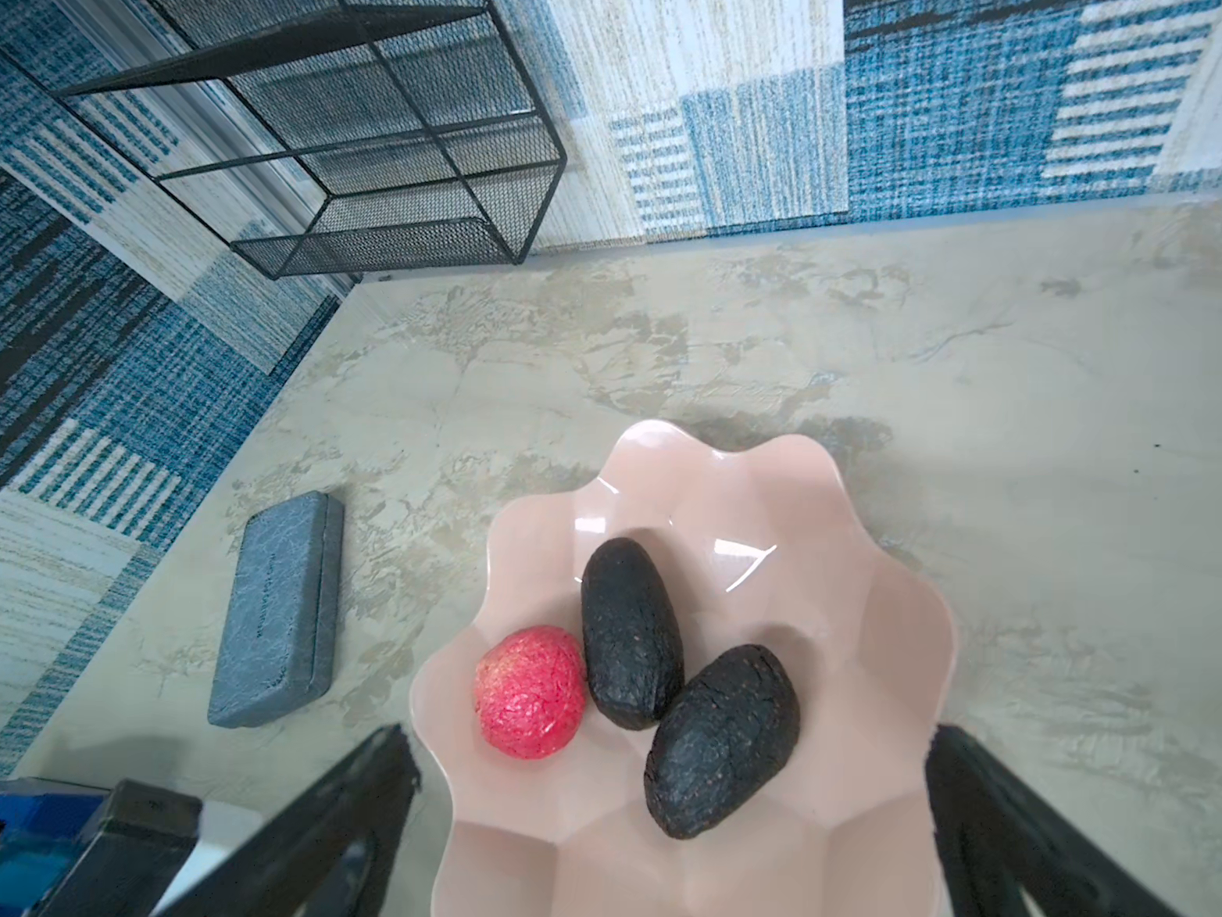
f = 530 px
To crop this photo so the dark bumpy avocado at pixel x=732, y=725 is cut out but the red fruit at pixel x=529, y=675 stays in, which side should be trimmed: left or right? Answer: Right.
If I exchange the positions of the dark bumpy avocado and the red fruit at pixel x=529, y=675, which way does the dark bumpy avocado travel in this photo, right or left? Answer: Left.
